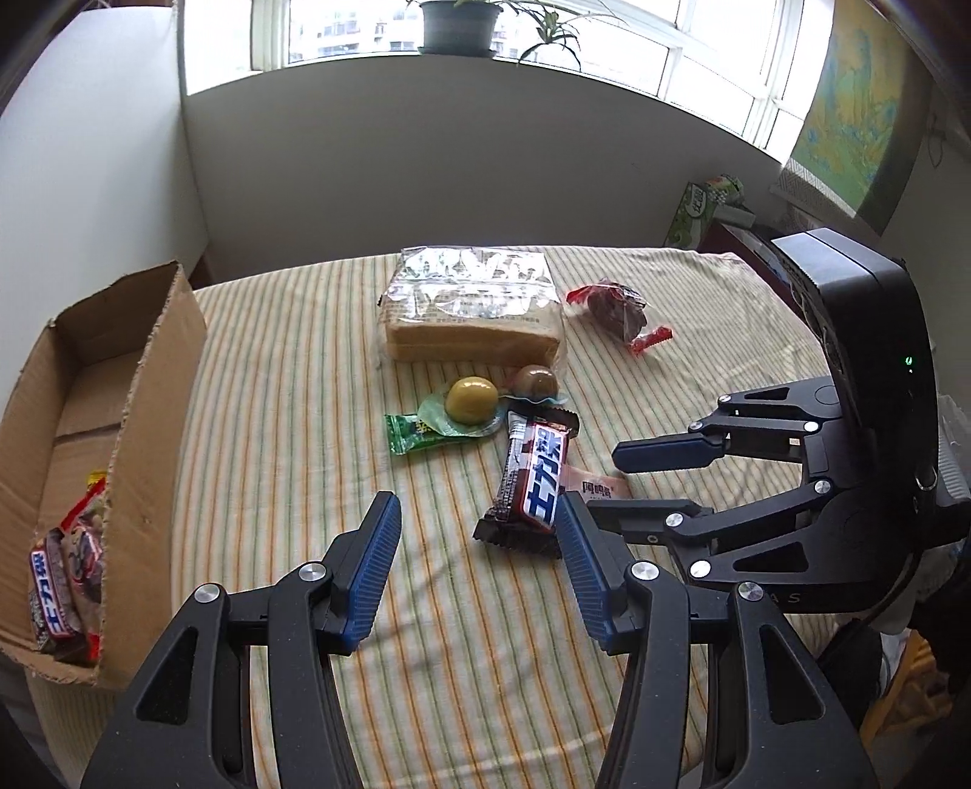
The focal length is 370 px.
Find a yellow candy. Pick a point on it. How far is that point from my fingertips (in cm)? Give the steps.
Where the fingertips would meet: at (478, 500), depth ≈ 13.1 cm
Yellow candy: at (473, 398), depth ≈ 19.6 cm
Forward = object depth - fingertip depth = 19.6 - 13.1 = 6.5 cm
Right of the fingertips ≈ -0.3 cm
Down from the fingertips ≈ -3.7 cm
Straight-line distance = √(forward² + right² + down²) = √(6.5² + (-0.3)² + (-3.7)²) = 7.5 cm
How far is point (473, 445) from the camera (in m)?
0.20
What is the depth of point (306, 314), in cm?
24.2
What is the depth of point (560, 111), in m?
0.55
